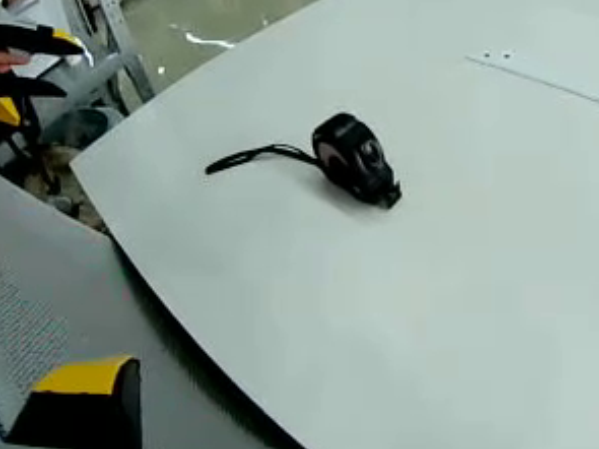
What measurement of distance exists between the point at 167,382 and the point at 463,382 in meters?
0.266

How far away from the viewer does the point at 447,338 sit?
355 mm

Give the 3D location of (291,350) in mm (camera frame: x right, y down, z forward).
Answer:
(-10, 116, 387)

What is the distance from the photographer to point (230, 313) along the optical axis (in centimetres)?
42.8

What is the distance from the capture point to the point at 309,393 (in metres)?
0.356

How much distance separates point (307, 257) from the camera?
450 mm

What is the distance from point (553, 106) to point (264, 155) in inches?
15.94

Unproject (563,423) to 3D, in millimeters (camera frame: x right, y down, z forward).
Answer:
(200, 171, 275)

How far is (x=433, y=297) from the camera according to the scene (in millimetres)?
383

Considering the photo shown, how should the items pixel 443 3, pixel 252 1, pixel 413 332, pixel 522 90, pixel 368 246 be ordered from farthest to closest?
pixel 252 1, pixel 443 3, pixel 522 90, pixel 368 246, pixel 413 332

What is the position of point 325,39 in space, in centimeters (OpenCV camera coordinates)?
(4.2, -34.5, 75.8)

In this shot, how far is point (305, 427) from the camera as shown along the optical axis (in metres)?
0.338

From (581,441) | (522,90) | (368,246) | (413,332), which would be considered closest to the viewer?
(581,441)

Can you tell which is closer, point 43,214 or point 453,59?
point 43,214

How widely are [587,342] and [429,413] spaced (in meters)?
0.153

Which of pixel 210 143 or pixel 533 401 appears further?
pixel 210 143

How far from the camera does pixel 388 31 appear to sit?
73.2 cm

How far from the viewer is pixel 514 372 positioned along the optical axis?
317mm

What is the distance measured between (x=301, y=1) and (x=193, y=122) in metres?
2.716

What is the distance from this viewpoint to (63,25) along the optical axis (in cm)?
116.2

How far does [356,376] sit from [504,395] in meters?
0.126

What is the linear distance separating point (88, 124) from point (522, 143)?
1491 millimetres

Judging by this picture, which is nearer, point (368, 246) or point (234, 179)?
point (368, 246)
